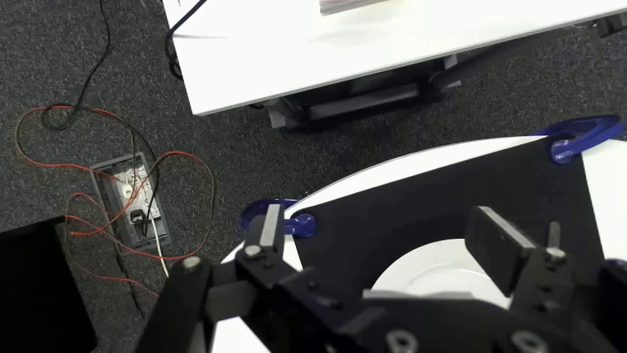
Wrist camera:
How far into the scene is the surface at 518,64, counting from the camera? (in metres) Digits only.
1.102

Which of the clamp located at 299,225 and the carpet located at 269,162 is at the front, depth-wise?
clamp

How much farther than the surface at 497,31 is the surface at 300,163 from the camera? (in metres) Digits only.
0.785

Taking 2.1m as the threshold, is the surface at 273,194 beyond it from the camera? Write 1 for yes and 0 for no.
0

